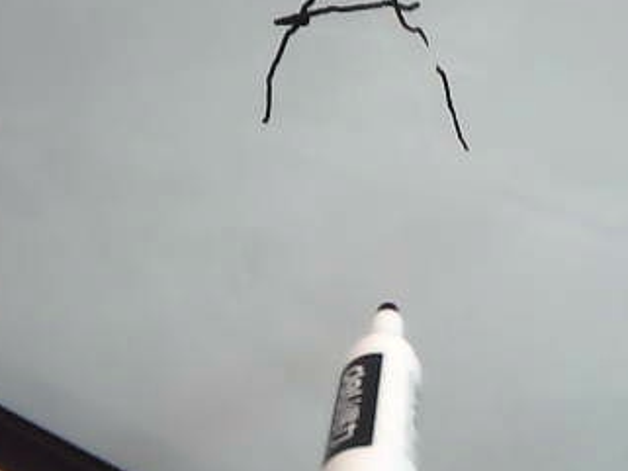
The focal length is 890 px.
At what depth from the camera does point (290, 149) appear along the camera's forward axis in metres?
0.39

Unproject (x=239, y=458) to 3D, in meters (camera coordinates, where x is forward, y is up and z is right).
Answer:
(0.456, -0.114, -0.038)

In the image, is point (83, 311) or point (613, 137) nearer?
point (613, 137)

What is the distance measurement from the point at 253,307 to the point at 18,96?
0.16 metres

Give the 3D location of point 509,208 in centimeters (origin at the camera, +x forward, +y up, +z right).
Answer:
(33.5, 1.1, 7.5)

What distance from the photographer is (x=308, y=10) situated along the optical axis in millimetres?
361

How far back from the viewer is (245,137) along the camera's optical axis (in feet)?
1.30

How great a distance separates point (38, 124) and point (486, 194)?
24.1 cm

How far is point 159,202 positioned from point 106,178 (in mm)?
33

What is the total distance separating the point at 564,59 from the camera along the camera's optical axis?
308mm

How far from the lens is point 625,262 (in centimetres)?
31.5

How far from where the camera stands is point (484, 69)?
32.6cm

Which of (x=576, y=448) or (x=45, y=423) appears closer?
(x=576, y=448)

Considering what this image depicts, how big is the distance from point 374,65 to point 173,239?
0.14m

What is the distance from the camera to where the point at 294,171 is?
1.268 feet

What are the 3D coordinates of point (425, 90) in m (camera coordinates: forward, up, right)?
(0.341, 0.056, 0.043)

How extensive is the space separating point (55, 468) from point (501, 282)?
11.95 inches

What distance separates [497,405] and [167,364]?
0.18 m

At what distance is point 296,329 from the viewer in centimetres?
41.1

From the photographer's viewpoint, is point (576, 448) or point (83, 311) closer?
point (576, 448)

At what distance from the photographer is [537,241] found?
33.2cm
